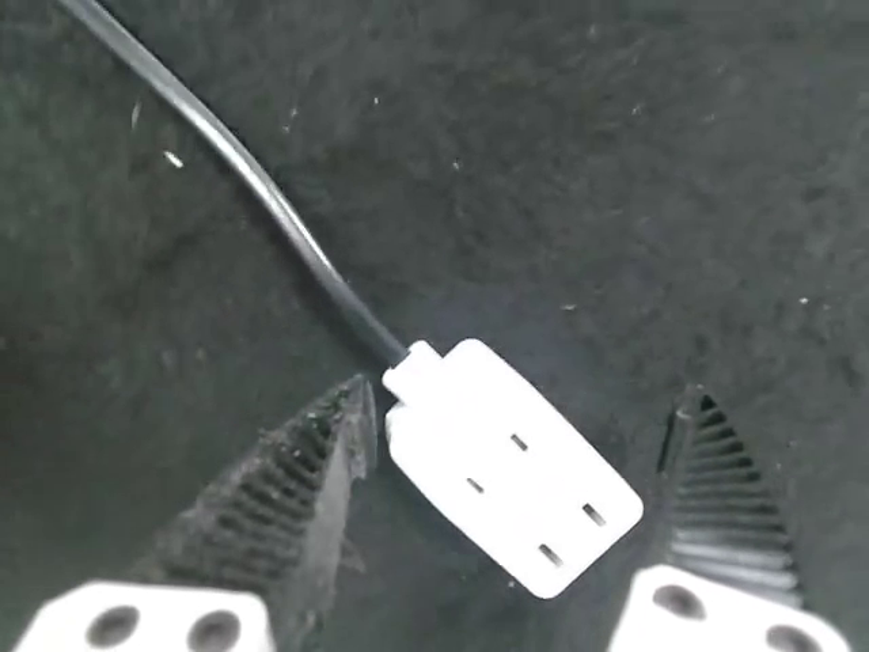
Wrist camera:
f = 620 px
the white plug at pixel [478, 440] measured width = 2.9cm
the white plug at pixel [478, 440] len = 5.3cm
the white plug at pixel [478, 440] z-depth = 11.4cm
